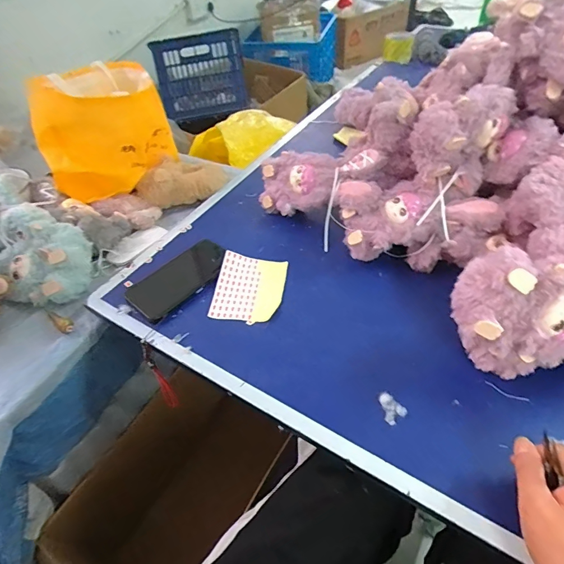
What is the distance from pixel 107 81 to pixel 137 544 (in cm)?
94.0

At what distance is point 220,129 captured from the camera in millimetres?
1130

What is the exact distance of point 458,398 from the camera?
46.1cm

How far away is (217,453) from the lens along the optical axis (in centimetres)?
95.6

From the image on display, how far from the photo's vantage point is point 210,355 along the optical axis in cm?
52.2

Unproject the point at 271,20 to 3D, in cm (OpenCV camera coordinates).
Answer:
(-4.8, -120.8, 182.8)

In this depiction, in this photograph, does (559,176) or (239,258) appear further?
(239,258)

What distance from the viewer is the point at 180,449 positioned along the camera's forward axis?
94.6 centimetres

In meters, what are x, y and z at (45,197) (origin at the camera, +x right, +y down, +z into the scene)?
(-0.420, -0.149, 0.702)

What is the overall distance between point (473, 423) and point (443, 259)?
0.789ft

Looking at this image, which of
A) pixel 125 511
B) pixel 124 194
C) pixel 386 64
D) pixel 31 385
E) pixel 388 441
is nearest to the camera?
pixel 388 441

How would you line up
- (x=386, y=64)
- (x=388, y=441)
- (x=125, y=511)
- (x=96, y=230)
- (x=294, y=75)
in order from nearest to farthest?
1. (x=388, y=441)
2. (x=96, y=230)
3. (x=125, y=511)
4. (x=386, y=64)
5. (x=294, y=75)

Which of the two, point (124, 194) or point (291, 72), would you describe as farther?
point (291, 72)

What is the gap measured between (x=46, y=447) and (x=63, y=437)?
0.079 ft

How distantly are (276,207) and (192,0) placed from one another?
1.53 m

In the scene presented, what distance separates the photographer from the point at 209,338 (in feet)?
1.77

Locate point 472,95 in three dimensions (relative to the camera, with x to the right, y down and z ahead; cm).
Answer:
(24.5, -24.1, 51.0)

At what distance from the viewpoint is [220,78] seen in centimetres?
152.8

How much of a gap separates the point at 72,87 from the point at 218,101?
38.77 inches

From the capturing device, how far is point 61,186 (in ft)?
2.28

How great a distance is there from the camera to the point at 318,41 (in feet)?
6.53

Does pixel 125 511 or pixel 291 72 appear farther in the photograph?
pixel 291 72

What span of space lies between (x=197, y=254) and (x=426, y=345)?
0.36 metres
